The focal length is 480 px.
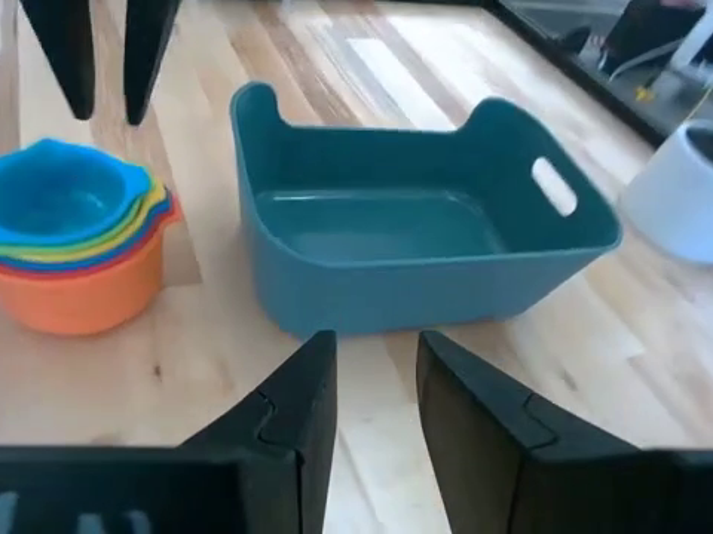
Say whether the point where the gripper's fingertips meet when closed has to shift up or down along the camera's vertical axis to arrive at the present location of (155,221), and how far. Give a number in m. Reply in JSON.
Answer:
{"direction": "up", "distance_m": 0.039}

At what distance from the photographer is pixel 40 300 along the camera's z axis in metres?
0.198

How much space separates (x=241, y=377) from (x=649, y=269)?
327 millimetres

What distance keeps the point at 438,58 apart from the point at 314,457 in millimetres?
556

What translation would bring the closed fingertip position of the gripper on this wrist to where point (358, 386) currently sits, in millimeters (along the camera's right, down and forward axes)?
(-4, 43, 143)

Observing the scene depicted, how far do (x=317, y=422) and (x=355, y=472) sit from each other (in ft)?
0.552

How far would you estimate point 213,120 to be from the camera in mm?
369

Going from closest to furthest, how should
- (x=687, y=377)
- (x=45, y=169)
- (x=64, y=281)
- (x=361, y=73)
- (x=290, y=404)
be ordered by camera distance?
(x=290, y=404) < (x=64, y=281) < (x=45, y=169) < (x=687, y=377) < (x=361, y=73)

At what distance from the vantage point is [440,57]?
0.554 metres

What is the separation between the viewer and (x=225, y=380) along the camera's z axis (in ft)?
0.767

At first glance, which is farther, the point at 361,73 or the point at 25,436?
the point at 361,73

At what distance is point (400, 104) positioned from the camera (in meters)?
0.460

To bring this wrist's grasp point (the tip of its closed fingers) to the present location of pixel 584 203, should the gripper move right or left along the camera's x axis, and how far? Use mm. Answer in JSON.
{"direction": "right", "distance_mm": 128}

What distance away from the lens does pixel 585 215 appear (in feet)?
0.947

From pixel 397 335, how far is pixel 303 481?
0.723ft

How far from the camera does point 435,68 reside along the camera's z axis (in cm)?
53.1

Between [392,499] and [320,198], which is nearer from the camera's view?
[392,499]

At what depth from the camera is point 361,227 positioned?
0.326m

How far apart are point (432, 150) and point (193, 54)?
244 mm

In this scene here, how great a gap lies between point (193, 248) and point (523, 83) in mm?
444

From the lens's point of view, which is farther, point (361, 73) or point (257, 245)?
point (361, 73)

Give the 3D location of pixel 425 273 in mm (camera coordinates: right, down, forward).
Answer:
(30, 3, 218)

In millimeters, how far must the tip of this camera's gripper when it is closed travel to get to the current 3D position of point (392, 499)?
140

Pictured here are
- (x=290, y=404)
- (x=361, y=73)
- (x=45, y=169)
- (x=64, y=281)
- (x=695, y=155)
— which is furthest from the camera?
(x=361, y=73)

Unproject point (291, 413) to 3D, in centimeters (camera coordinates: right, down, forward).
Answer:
(-0.9, 2.0, 6.7)

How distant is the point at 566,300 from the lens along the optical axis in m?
0.339

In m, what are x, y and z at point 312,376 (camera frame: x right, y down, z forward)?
(-0.007, 0.018, 0.080)
